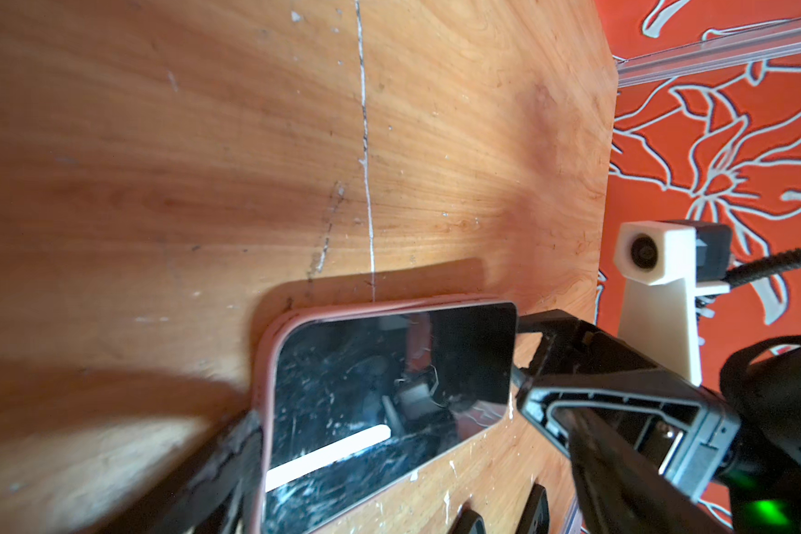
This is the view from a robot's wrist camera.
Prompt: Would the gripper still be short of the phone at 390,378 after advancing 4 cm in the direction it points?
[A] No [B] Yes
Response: [A]

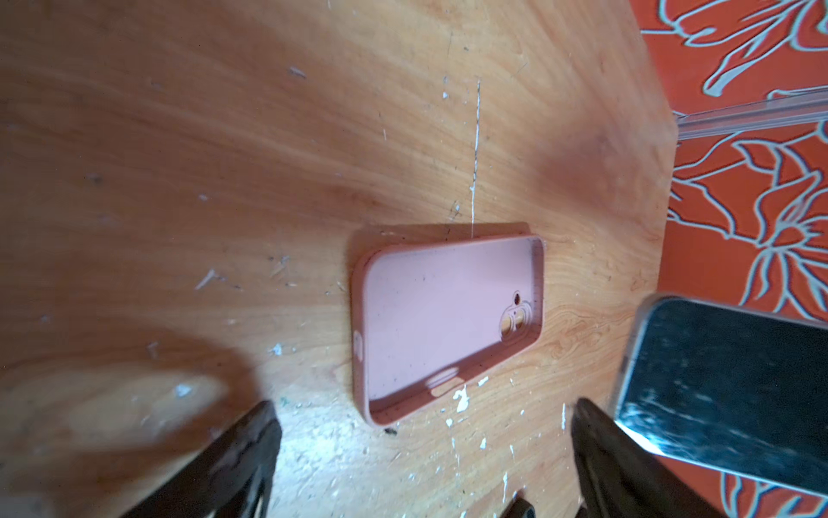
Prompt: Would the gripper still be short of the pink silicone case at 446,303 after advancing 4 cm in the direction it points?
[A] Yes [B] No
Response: [A]

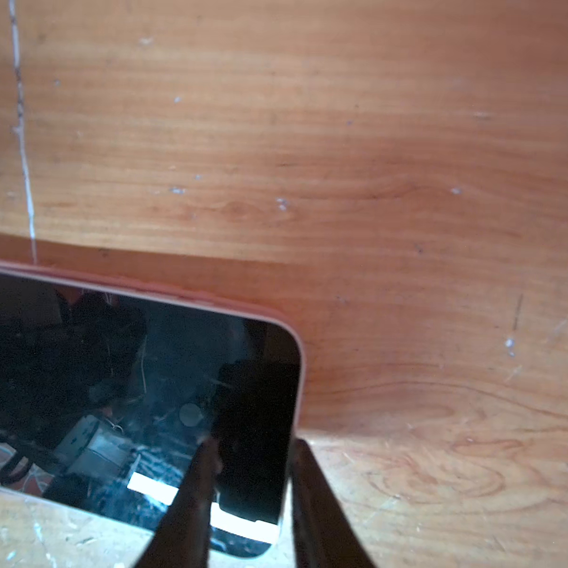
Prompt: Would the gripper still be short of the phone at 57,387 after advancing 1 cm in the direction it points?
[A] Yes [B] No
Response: [A]

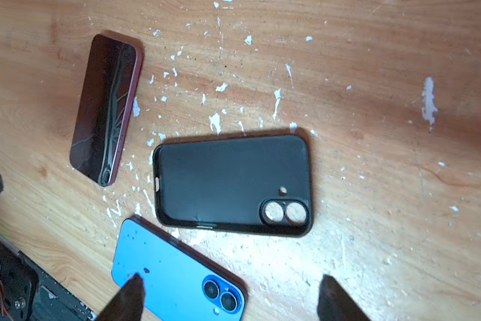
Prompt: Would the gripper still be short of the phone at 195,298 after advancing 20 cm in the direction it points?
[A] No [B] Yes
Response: [A]

